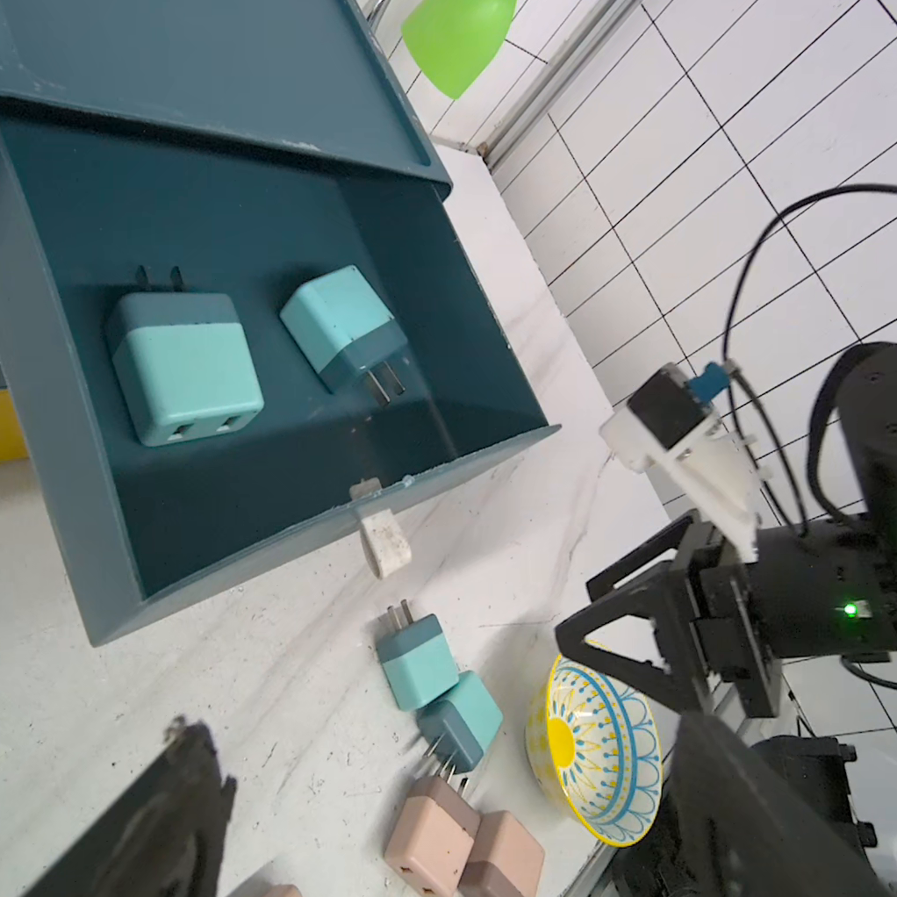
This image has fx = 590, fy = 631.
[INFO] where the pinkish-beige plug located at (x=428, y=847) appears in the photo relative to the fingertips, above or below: below
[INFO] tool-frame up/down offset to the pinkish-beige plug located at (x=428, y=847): 0.273 meters down
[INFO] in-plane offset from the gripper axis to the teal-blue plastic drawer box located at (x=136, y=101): 0.088 meters to the left and 0.085 meters up
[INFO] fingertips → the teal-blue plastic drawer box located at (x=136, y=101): 0.180 meters
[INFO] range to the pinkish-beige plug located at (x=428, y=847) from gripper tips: 0.303 meters
